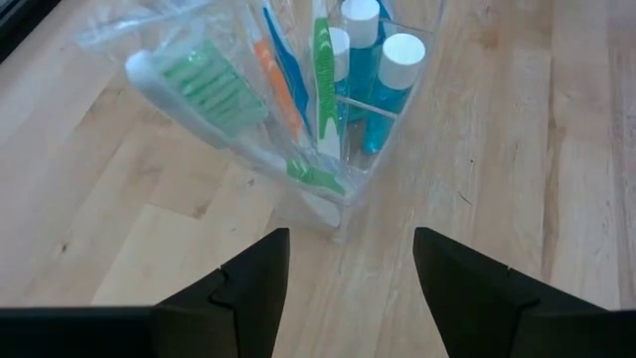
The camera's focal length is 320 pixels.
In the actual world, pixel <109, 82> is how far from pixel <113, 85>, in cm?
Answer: About 0.6cm apart.
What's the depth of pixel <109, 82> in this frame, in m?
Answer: Pixel <109, 82> sits about 0.291m away.
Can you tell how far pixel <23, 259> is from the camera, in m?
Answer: 0.228m or so.
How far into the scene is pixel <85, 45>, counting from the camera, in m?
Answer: Looks like 0.310m.
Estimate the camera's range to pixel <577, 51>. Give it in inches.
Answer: I'd estimate 11.3in.
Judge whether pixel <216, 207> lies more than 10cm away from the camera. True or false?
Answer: True.
